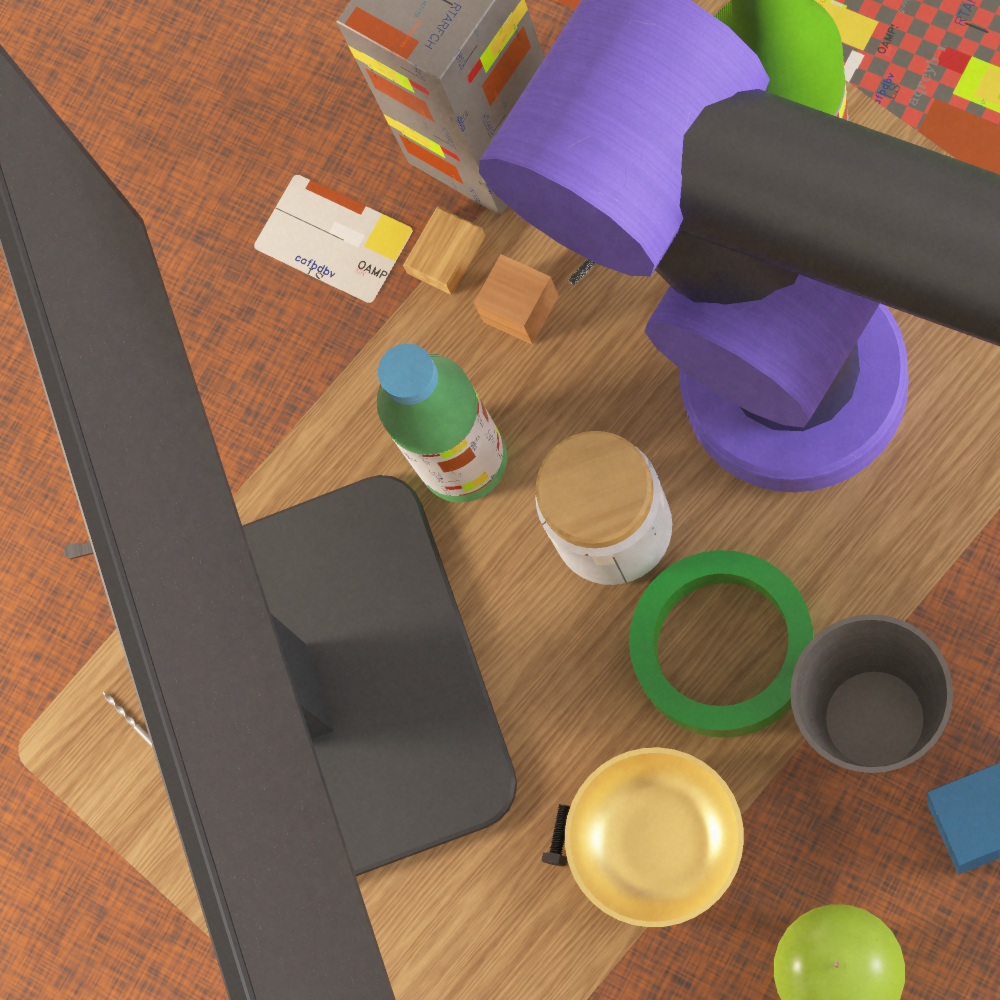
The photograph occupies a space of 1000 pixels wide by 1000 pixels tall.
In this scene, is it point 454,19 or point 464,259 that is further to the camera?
point 464,259

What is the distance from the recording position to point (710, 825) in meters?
1.410

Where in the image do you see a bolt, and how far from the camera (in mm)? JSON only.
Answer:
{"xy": [558, 839], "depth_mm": 1419}

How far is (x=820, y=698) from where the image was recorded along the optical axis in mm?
1400

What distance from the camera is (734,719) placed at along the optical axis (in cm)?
140.5

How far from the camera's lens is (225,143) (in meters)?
1.577

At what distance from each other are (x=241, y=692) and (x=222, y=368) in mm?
401

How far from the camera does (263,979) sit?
1.002m

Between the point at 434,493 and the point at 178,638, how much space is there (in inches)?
16.68

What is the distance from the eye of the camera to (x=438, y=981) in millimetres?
1418

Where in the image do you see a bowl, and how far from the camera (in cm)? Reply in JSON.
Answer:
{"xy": [654, 837], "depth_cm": 141.5}

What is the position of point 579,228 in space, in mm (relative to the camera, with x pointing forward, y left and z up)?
(1210, -38, 130)

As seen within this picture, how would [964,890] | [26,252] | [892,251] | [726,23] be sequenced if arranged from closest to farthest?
[26,252]
[892,251]
[726,23]
[964,890]

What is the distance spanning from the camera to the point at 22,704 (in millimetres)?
1502

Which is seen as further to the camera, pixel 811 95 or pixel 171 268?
pixel 171 268

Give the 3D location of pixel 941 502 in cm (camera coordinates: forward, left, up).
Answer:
(144.2, -25.2, -0.1)

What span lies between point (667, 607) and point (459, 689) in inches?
5.05

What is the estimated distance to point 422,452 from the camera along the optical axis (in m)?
1.390

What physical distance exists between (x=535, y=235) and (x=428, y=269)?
6.9 cm
